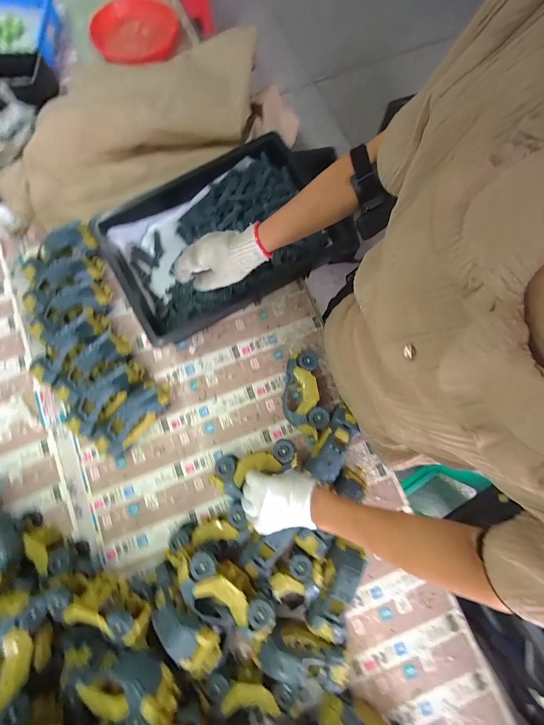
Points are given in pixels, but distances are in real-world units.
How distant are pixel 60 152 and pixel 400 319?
0.78 metres

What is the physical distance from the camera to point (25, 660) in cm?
43.2

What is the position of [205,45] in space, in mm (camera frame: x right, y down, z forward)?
(-146, -690, 640)

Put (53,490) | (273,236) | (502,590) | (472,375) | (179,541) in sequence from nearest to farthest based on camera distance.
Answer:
(472,375) < (502,590) < (273,236) < (179,541) < (53,490)

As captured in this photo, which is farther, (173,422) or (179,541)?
(173,422)

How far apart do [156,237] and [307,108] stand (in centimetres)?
137.6

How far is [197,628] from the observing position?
0.43 metres

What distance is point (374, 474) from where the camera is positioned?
58.1cm

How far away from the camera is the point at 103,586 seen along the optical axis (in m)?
0.47

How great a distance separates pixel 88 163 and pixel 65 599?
0.83 m

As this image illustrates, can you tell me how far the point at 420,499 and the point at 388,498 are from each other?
786mm

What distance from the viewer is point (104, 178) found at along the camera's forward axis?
0.66 m

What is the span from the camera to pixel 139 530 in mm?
565

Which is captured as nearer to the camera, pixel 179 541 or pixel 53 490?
pixel 179 541

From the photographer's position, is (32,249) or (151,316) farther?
(32,249)

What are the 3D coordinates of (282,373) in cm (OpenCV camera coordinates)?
(2.2, 2.4, 62.6)

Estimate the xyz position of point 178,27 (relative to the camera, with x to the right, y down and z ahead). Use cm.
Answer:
(-22.7, -81.5, 71.5)

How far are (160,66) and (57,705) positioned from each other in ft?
4.06

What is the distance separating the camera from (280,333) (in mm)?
646

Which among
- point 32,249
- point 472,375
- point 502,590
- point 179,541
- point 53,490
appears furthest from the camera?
point 32,249

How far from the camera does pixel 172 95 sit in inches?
25.73

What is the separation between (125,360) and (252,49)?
754 mm

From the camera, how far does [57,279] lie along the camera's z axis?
59.3 cm
